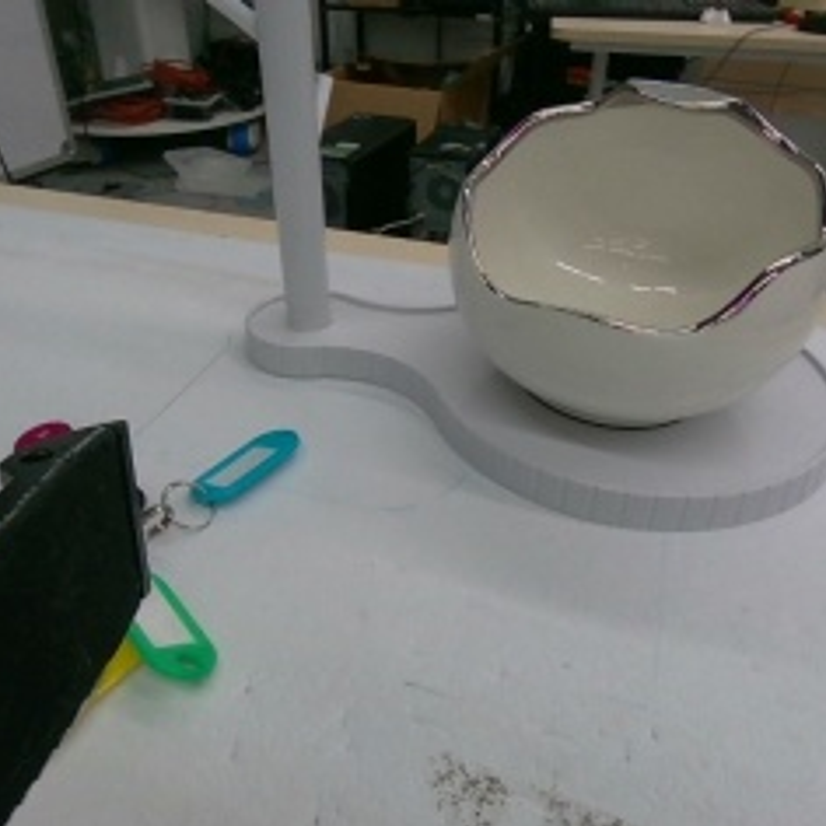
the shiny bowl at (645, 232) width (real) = 12.8 centimetres
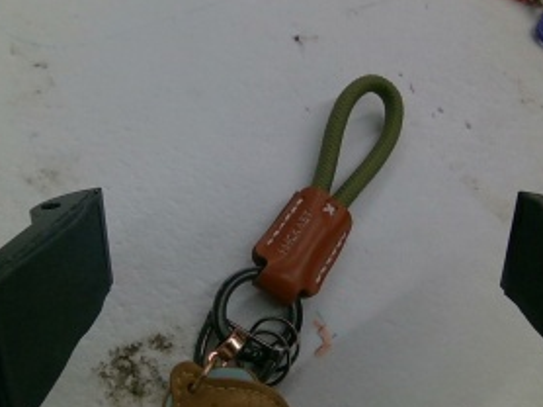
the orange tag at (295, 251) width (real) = 2.3 centimetres
